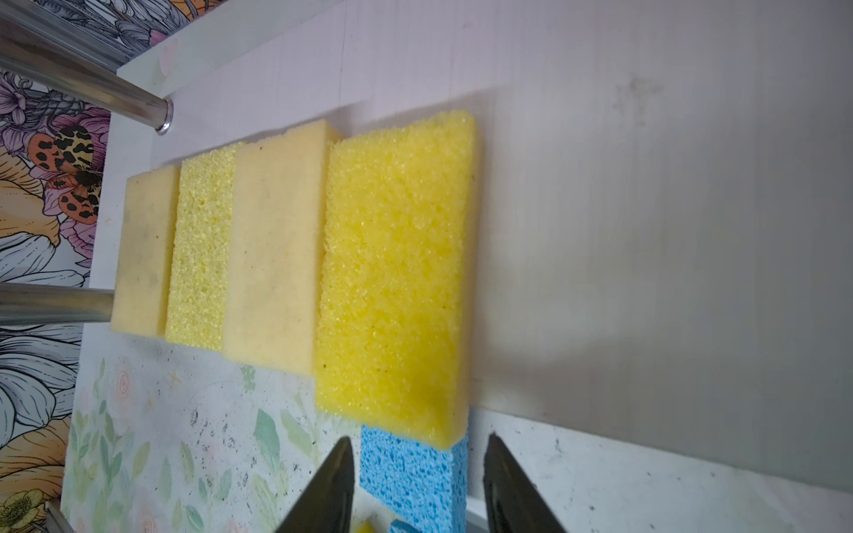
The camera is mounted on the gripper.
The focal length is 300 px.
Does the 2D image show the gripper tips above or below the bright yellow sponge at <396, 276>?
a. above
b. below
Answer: b
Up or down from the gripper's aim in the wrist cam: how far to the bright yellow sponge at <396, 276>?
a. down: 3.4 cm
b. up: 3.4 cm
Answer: b
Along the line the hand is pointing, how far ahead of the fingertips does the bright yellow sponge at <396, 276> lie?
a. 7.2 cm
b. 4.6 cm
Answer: b
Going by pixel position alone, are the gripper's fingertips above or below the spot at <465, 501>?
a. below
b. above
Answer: b
